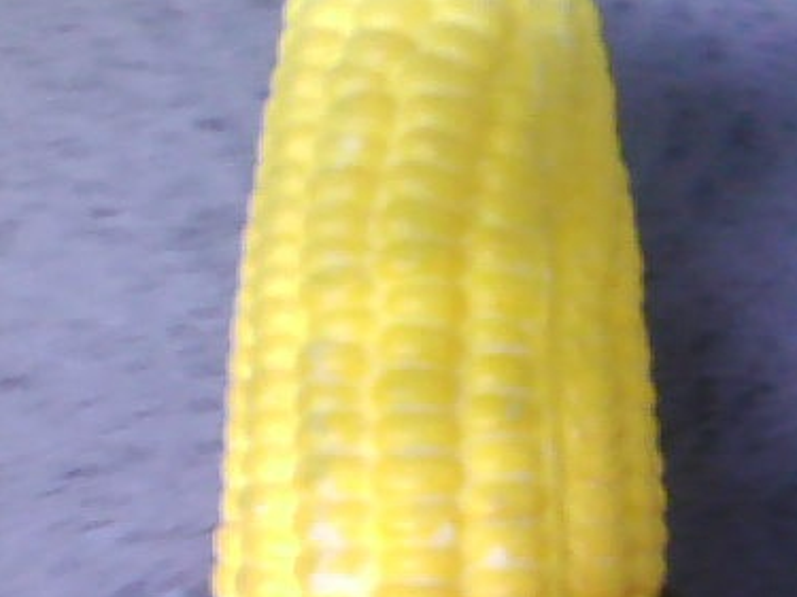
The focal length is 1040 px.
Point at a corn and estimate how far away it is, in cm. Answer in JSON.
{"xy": [438, 462], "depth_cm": 8.8}
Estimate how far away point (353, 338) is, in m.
0.09
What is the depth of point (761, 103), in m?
0.16
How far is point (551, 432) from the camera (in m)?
0.09
